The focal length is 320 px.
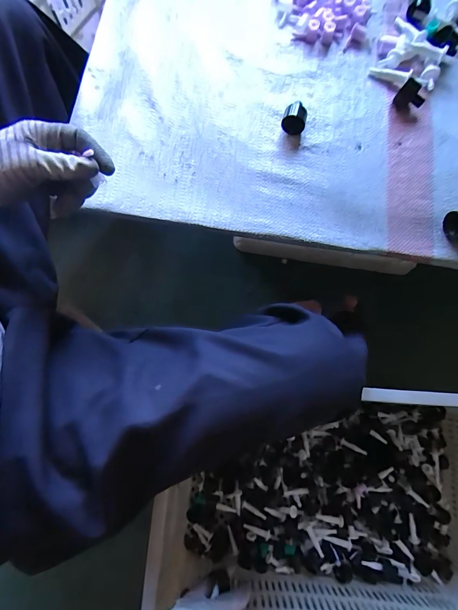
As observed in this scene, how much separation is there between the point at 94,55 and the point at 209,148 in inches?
8.86

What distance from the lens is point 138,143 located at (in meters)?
0.428

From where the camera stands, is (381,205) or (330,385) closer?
(330,385)

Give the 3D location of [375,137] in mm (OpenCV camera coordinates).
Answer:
(196, -224, 425)

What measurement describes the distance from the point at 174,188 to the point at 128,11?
282 mm

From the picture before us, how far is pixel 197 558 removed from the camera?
681 mm

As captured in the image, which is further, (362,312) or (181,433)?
(362,312)

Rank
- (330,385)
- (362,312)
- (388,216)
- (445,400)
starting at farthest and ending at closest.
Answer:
(362,312)
(445,400)
(388,216)
(330,385)

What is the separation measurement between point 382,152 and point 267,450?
2.069 feet

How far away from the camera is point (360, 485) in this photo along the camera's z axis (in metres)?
0.684

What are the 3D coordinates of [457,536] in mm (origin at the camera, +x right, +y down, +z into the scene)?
(484, 491, 673)

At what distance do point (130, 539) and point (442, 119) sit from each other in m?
1.091

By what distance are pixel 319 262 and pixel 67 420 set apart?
2.207 ft

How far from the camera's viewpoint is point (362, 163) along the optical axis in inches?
16.42

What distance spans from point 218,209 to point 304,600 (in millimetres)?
719

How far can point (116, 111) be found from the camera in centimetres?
43.9

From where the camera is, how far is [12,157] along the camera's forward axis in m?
0.296

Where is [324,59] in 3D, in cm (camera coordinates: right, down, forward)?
(13.6, -35.1, 45.3)

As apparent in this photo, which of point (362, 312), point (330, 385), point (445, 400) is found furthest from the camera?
point (362, 312)

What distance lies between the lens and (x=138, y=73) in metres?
0.448

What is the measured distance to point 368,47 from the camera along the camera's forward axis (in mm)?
454

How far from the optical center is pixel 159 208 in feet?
1.355

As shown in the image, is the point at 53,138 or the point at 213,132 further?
the point at 213,132
